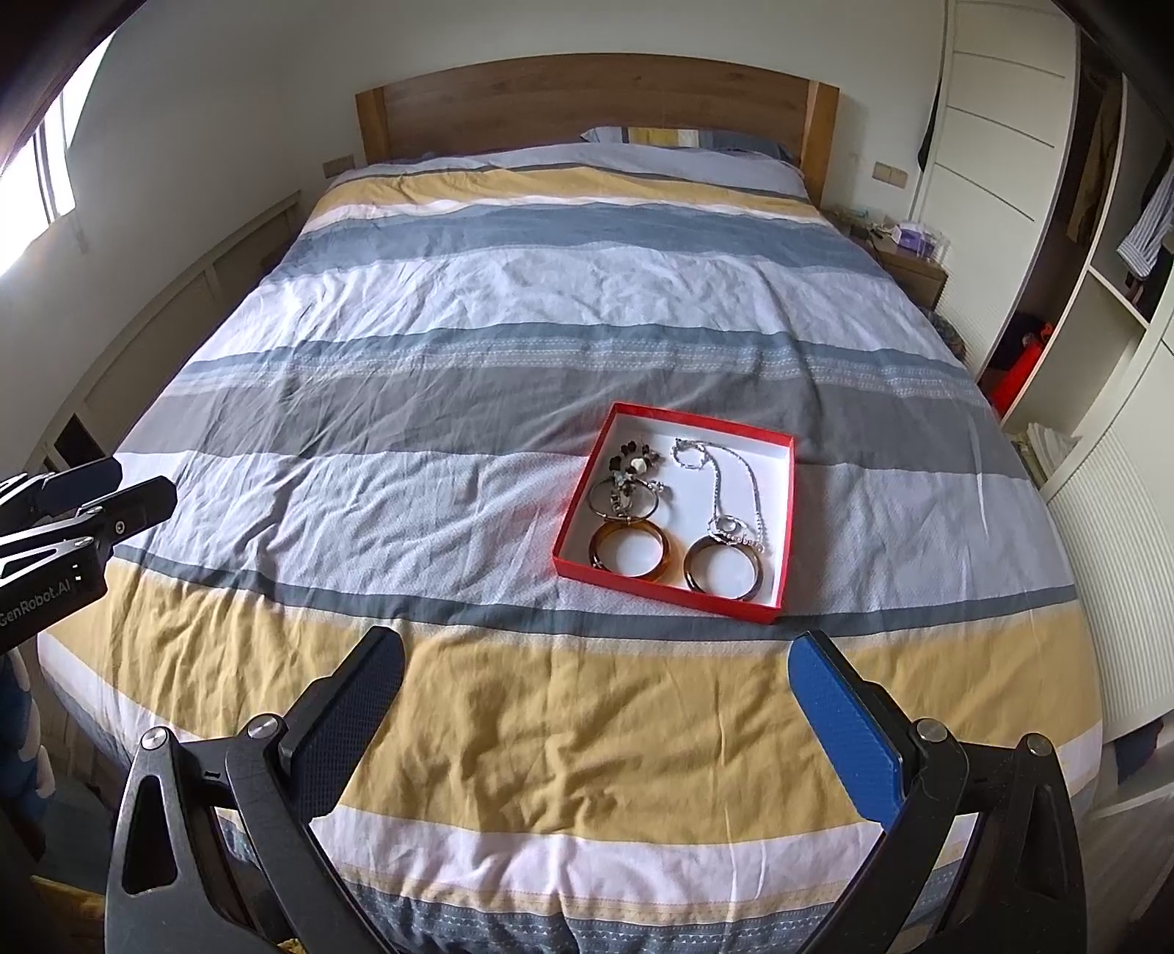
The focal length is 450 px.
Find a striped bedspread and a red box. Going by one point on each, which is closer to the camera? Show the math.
Striped bedspread: pixel (585, 770), depth ~ 30.5 cm
Red box: pixel (768, 452), depth ~ 47.6 cm
Depths: 30.5 < 47.6
Closer to the camera: striped bedspread
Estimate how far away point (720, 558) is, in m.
0.416
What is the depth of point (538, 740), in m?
0.321
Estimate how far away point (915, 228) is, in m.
1.229
